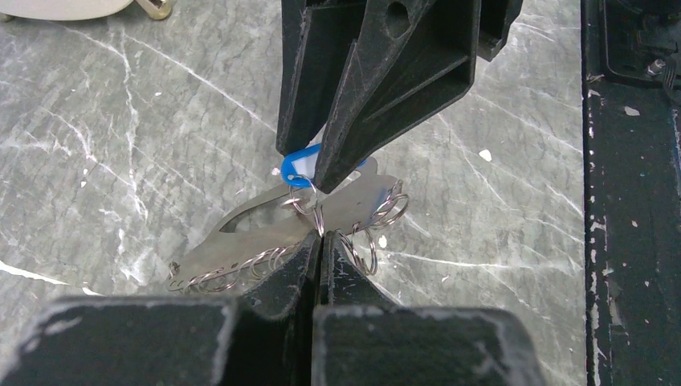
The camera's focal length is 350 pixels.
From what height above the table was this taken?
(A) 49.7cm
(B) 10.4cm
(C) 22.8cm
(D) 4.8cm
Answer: (C)
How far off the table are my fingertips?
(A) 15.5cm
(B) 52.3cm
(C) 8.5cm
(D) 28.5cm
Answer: (C)
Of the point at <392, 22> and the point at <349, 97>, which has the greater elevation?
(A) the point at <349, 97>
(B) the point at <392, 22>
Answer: (B)
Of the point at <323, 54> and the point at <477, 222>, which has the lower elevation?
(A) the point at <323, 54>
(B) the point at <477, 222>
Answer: (B)
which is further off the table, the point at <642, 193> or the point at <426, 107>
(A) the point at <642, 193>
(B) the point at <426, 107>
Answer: (B)
